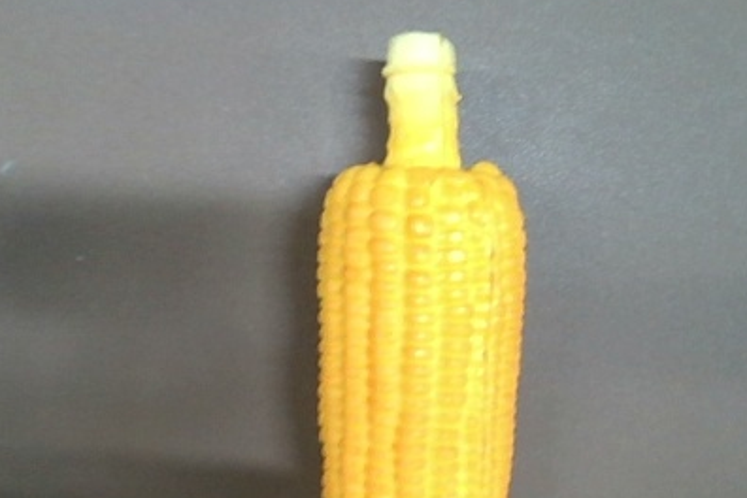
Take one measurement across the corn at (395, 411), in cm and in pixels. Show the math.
True size ~ 4.7 cm
Edges: (319, 411), (517, 411)
Size in the image = 517 - 319 = 198 px
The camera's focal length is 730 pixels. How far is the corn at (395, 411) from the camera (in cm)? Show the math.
Depth = focal length * true size / size in the image = 730 * 4.7 / 198 = 17.3 cm
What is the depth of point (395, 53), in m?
0.169
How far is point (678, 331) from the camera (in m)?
0.205
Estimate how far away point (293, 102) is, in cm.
19.4
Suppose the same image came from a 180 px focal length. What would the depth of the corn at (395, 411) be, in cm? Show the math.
Depth = focal length * true size / size in the image = 180 * 4.7 / 198 = 4.3 cm
